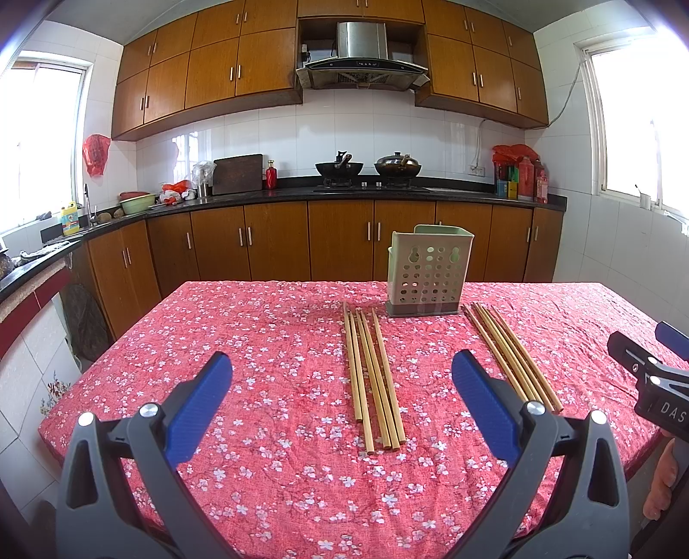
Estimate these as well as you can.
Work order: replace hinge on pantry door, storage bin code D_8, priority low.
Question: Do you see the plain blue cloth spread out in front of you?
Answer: The cloth isn't plain blue; it's pinkish-red with white flowers.

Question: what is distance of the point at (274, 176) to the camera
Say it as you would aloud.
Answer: One hundred ninety centimetres.

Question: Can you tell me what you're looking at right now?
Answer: I see a kitchen with a table covered in a floral cloth, holding two groups of chopsticks and a perforated holder, with wooden cabinets and a stove behind it.

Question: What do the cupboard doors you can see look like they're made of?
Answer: Brown wood

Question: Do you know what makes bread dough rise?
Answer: Gas produced by yeast

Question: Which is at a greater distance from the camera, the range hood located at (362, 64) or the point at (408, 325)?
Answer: The range hood located at (362, 64).

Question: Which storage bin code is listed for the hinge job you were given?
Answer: D_8

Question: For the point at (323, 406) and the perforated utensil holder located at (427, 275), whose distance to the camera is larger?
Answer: The perforated utensil holder located at (427, 275).

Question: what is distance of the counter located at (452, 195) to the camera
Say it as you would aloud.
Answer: One hundred fifty-five centimetres.

